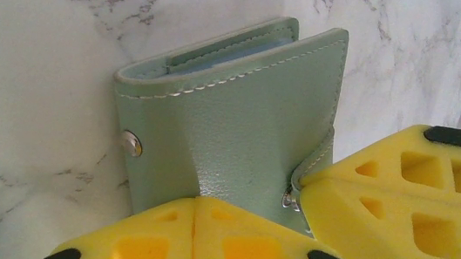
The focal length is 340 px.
Question: Give the lateral move that would center the gripper on the card holder seen at (222, 114). Report lengths in centimetres.
Answer: right 0.7 centimetres

Question: Please tell me the depth of the card holder seen at (222, 114) as seen from the camera. Report lengths in centimetres.
Answer: 8.2 centimetres

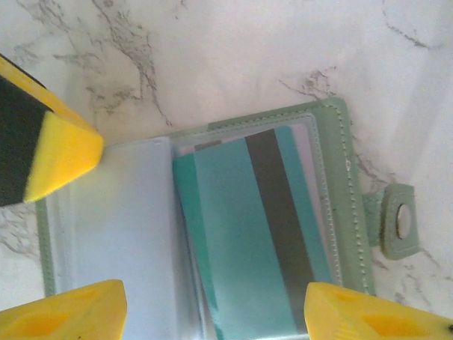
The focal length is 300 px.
Question: Give the lateral move that would center the gripper on the card holder seen at (84, 202). Report lengths in centimetres.
Answer: left 6.2 centimetres

Question: Please tell me the depth of the card holder seen at (84, 202) as seen from the camera. Report lengths in centimetres.
Answer: 14.0 centimetres

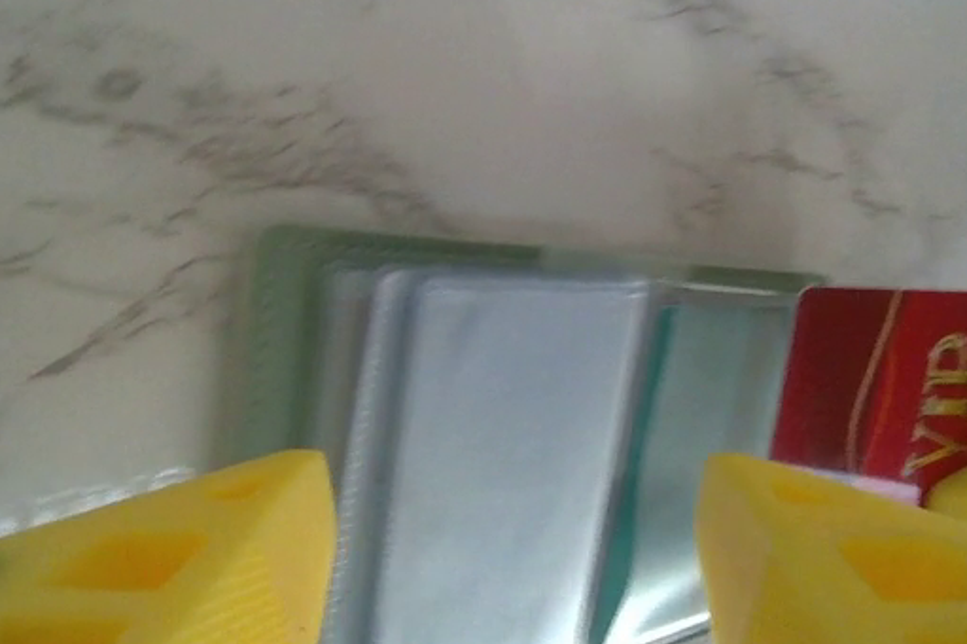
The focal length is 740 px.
Question: Give the lateral move that would center the gripper on the red credit card seen at (909, 385). Report lengths in centimetres.
Answer: right 7.1 centimetres

Question: Please tell me the depth of the red credit card seen at (909, 385) as seen from the camera. Report lengths in centimetres.
Answer: 13.4 centimetres

